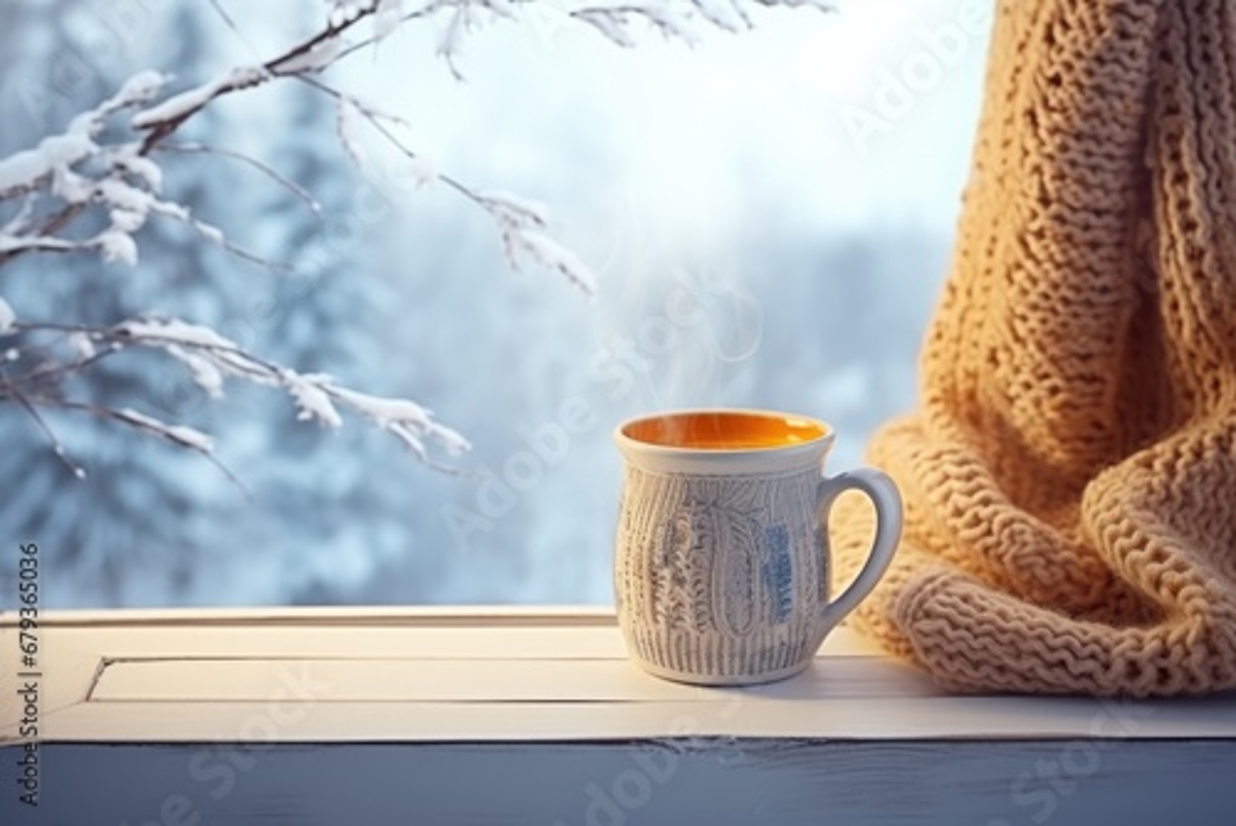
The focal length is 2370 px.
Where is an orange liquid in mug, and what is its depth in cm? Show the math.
Location: (725, 431)
Edges: (624, 431), (826, 431)
Size in pixels = 826 − 624 = 202 px
Real size ≈ 8.4 cm
Distance from the camera = focal length × real size / size in pixels = 2370 × 8.4 / 202 = 98.6 cm
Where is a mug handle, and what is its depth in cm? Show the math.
Location: (878, 545)
Edges: (821, 641), (873, 468)
Size in pixels = √((873 − 821)² + (641 − 468)²) = 181 px
Real size ≈ 7.2 cm
Distance from the camera = focal length × real size / size in pixels = 2370 × 7.2 / 181 = 94.3 cm
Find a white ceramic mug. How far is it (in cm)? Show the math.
Location: (735, 542)
Edges: (703, 683), (767, 411)
Size in pixels = √((767 − 703)² + (683 − 411)²) = 279 px
Real size ≈ 10.9 cm
Distance from the camera = focal length × real size / size in pixels = 2370 × 10.9 / 279 = 92.6 cm
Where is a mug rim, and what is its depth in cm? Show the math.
Location: (725, 451)
Edges: (614, 434), (834, 431)
Size in pixels = √((834 − 614)² + (434 − 431)²) = 220 px
Real size ≈ 8.8 cm
Distance from the camera = focal length × real size / size in pixels = 2370 × 8.8 / 220 = 94.8 cm
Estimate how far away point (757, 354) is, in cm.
103.7
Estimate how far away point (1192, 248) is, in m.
0.924
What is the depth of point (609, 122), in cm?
100.8
